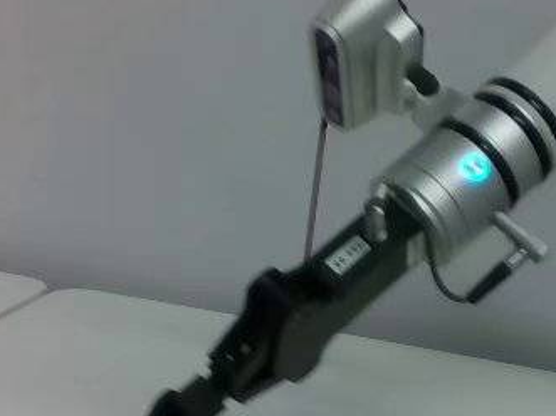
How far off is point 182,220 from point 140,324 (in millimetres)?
102

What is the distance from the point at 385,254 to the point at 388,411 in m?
0.20

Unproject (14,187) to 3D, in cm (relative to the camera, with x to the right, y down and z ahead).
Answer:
(-21.7, -1.7, 84.9)

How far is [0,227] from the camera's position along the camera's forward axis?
33.83 inches

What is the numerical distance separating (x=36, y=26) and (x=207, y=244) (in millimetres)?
215

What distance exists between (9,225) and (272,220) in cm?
22.6

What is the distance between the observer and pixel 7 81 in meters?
0.83

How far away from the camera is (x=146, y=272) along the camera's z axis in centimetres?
83.8

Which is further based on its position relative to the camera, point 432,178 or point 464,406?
point 464,406

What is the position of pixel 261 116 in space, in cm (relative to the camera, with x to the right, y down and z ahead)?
(-1.3, -7.0, 79.0)

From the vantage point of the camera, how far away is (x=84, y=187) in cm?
83.5

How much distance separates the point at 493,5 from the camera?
73.7 cm

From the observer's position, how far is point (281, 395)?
0.65 m

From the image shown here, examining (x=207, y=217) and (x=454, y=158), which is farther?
(x=207, y=217)

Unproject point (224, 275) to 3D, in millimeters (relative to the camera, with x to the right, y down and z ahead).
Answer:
(-43, 55, 824)

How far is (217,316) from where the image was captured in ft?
2.62

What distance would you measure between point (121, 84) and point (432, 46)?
24.1cm

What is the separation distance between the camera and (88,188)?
0.83 meters

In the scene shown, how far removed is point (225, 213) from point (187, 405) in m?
0.31

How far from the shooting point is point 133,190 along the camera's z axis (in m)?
0.83

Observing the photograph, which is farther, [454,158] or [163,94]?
[163,94]
